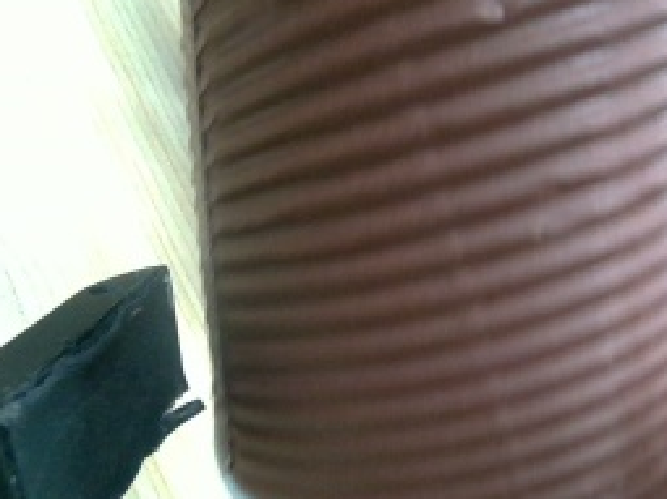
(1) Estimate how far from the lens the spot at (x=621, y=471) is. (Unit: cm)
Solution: 6.3 cm
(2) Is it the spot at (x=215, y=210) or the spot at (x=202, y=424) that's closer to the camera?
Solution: The spot at (x=215, y=210)
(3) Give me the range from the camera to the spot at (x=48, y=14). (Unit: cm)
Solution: 21.0 cm
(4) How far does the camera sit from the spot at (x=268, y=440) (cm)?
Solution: 7.5 cm
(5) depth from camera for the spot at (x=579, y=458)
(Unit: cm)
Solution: 6.1 cm
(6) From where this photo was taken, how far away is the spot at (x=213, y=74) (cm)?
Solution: 7.1 cm
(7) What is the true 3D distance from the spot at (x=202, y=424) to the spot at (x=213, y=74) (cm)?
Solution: 11.2 cm
